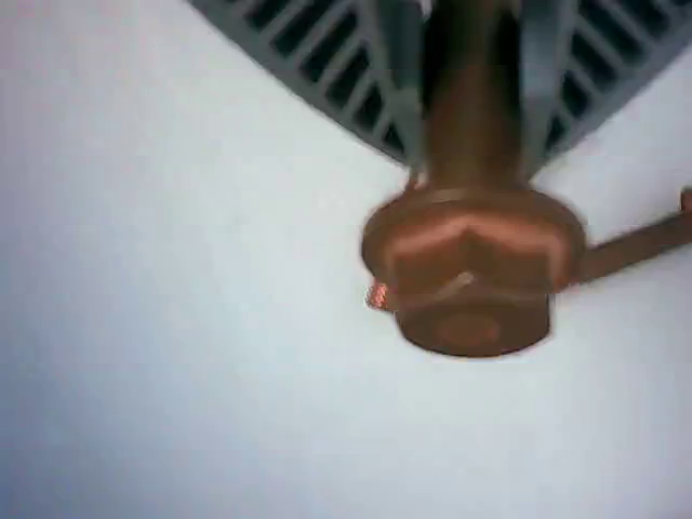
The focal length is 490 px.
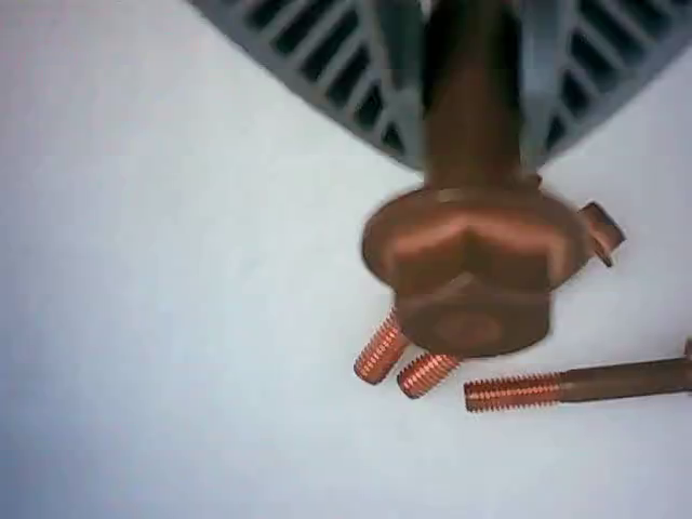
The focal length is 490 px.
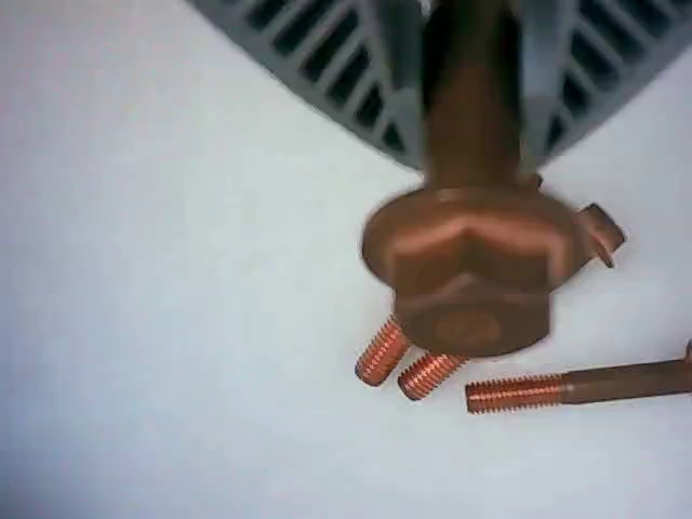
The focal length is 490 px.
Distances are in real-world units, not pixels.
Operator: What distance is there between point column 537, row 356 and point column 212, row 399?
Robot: 19.1cm
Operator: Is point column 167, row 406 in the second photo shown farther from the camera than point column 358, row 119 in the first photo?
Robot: yes
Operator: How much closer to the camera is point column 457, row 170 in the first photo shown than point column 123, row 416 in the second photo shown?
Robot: 22.2cm
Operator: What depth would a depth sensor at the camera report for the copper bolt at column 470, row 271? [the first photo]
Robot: 6.8cm
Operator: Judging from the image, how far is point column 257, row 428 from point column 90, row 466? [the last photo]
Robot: 10.4cm
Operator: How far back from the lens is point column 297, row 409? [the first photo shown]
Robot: 30.8cm
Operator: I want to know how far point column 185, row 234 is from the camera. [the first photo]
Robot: 32.1cm
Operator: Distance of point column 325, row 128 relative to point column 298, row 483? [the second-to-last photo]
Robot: 21.9cm
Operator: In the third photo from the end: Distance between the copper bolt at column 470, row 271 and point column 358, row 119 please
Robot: 3.2cm
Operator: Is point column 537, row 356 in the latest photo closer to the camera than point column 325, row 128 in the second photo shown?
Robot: yes
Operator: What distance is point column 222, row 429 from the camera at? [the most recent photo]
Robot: 28.7cm
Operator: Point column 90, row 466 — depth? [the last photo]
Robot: 29.1cm
